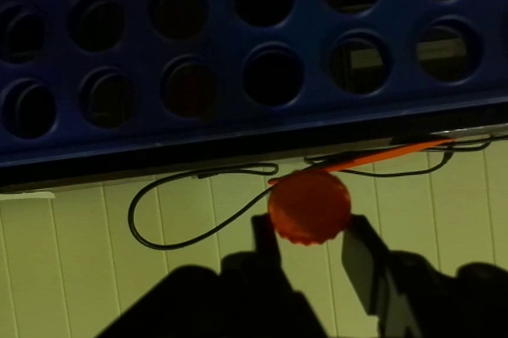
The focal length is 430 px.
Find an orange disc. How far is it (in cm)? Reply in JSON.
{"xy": [308, 201], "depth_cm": 16.0}
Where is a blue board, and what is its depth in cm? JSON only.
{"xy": [125, 61], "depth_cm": 17.8}
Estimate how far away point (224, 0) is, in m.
0.173
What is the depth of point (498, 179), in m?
0.632
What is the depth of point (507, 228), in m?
0.636
